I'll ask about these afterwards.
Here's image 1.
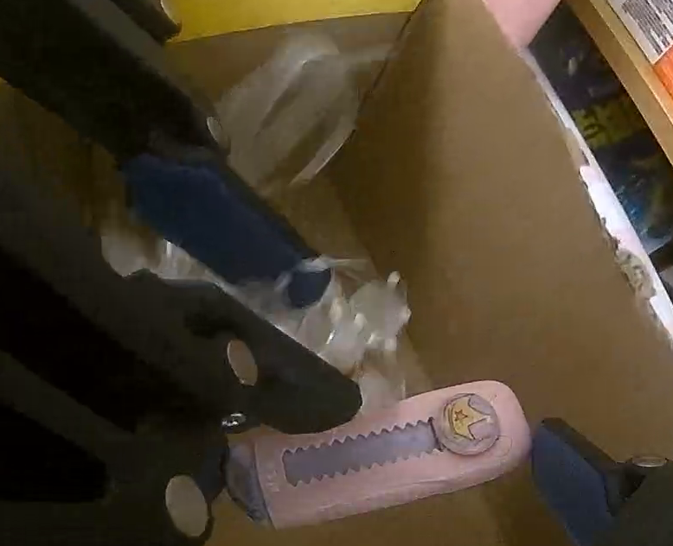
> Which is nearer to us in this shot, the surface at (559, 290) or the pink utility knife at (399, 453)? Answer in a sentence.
Of the two, the surface at (559, 290) and the pink utility knife at (399, 453), the one nearest the camera is the pink utility knife at (399, 453).
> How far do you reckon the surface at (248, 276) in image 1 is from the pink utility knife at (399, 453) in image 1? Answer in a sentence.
The actual distance between the surface at (248, 276) in image 1 and the pink utility knife at (399, 453) in image 1 is close to 5.0 cm.
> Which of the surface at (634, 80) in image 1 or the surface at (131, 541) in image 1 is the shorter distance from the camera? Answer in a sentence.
From the camera's viewpoint, the closer of the surface at (634, 80) in image 1 and the surface at (131, 541) in image 1 is the surface at (131, 541) in image 1.
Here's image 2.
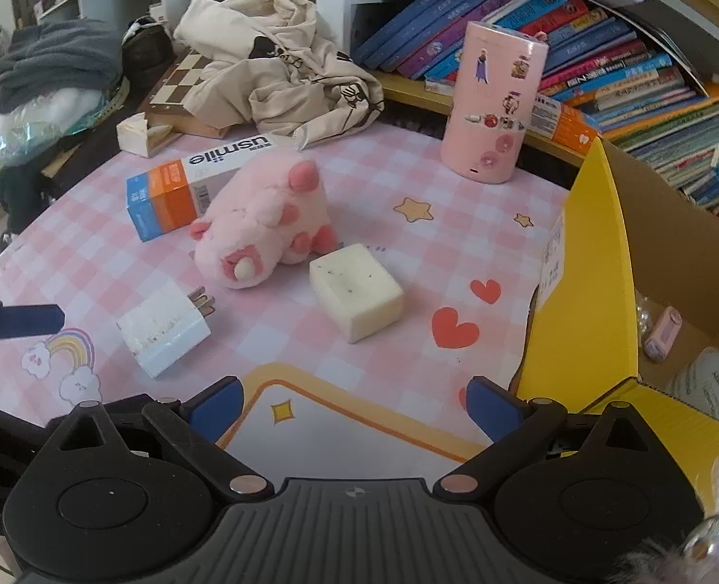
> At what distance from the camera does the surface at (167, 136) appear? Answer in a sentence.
Seen from the camera, the surface at (167, 136) lies at a depth of 38.9 cm.
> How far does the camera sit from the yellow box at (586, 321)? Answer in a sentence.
From the viewpoint of this photo, the yellow box at (586, 321) is 14.3 cm away.
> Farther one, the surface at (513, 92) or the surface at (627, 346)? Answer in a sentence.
Between the surface at (513, 92) and the surface at (627, 346), the greater distance from the camera belongs to the surface at (513, 92).
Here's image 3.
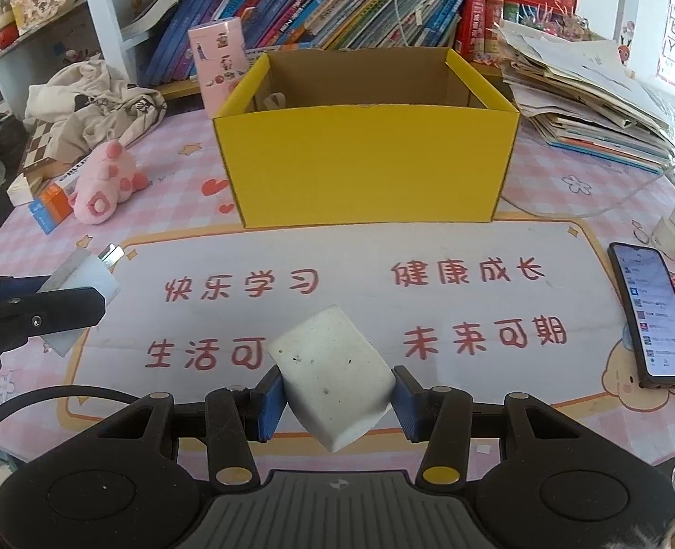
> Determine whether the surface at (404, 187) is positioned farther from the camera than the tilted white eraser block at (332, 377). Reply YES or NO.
YES
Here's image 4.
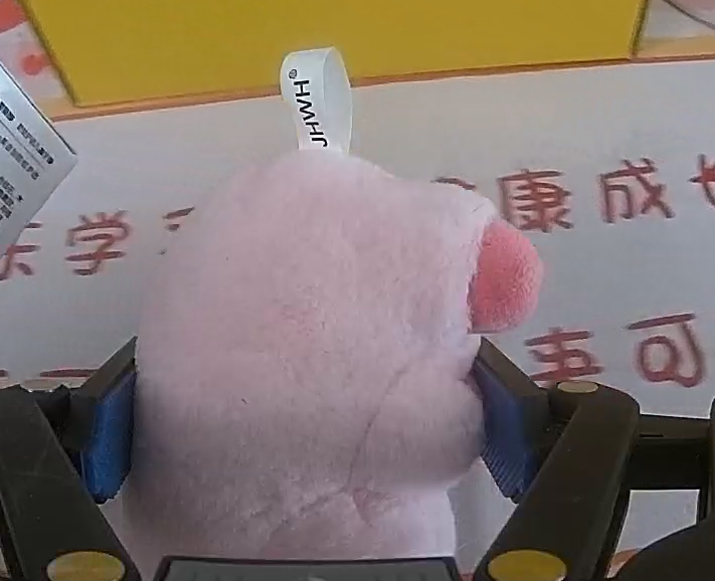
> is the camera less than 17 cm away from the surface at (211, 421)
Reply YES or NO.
YES
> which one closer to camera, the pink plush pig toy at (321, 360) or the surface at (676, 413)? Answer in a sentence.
Of the pink plush pig toy at (321, 360) and the surface at (676, 413), the lower depth value goes to the pink plush pig toy at (321, 360).
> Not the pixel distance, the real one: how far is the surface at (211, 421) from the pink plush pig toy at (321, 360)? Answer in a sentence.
distance from the surface at (211, 421) to the pink plush pig toy at (321, 360) is roughly 1.9 cm
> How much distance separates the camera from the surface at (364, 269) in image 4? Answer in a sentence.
The camera depth at the surface at (364, 269) in image 4 is 11.4 cm.
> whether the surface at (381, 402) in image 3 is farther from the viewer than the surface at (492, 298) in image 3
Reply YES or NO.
NO
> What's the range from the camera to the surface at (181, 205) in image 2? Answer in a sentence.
The depth of the surface at (181, 205) in image 2 is 27.2 cm.
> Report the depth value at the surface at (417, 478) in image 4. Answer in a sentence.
The distance between the lens and the surface at (417, 478) in image 4 is 11.5 cm.
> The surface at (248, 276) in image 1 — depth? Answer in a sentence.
The depth of the surface at (248, 276) in image 1 is 12.6 cm.
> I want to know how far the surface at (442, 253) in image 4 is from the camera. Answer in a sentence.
The camera sees the surface at (442, 253) in image 4 at a depth of 11.3 cm.
